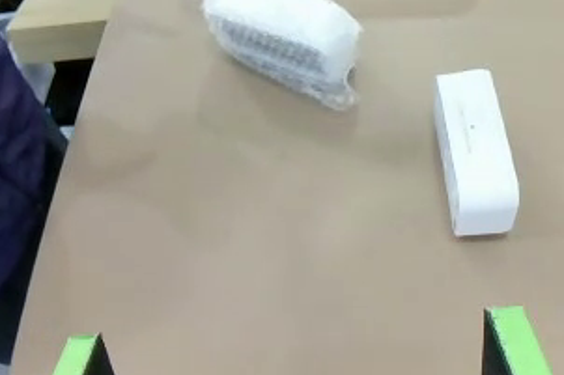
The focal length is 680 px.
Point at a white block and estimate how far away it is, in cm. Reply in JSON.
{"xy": [473, 138], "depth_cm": 52.6}
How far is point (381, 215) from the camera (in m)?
0.577
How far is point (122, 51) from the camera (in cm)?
71.9
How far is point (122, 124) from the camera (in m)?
0.663
